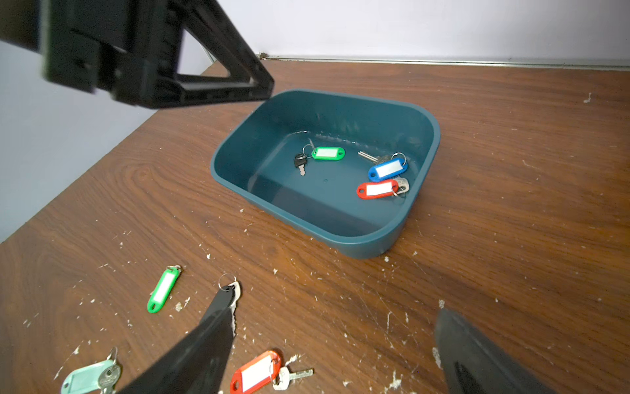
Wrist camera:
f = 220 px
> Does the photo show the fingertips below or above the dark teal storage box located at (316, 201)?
In the photo, the fingertips are below the dark teal storage box located at (316, 201).
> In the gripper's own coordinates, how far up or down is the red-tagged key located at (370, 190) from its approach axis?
Go 23 millimetres down.
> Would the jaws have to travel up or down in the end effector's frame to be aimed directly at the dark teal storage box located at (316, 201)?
Move down.
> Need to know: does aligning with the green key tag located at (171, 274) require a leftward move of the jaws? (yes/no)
Yes
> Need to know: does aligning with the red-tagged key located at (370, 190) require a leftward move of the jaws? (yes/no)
No
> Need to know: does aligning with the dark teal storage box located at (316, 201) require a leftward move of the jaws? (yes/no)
Yes
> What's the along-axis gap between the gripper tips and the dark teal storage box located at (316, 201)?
It's 190 millimetres.
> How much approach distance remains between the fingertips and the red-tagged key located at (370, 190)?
177 millimetres ahead.
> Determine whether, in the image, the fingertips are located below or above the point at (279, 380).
The fingertips appear above the point at (279, 380) in the image.
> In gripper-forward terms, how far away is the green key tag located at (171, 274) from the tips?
145 millimetres ahead.
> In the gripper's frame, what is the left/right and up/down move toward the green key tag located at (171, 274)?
Shift 194 millimetres left and 117 millimetres down.
